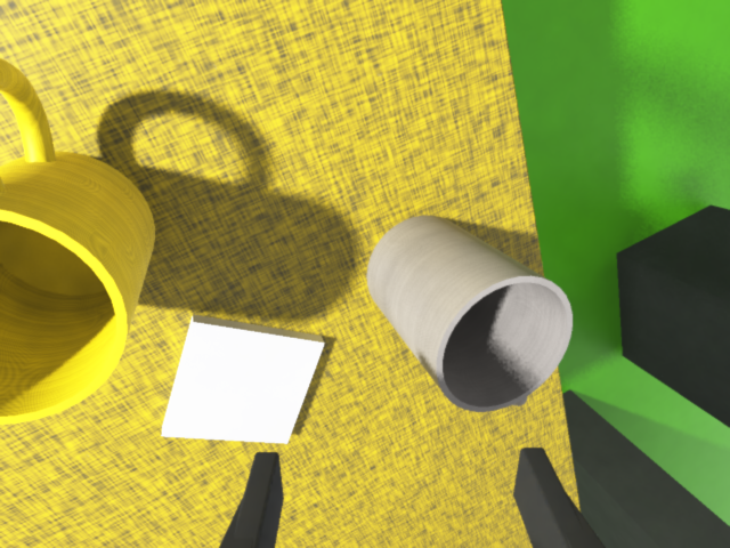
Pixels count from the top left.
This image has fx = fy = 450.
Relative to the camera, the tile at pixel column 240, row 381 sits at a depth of 10.4 in.
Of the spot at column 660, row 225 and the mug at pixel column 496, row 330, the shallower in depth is the mug at pixel column 496, row 330.
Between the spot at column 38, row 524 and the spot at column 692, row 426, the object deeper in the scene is the spot at column 692, row 426.
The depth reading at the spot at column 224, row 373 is 10.2 in.
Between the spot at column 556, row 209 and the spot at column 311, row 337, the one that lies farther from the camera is the spot at column 556, row 209.
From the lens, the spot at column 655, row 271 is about 54.6 in away.
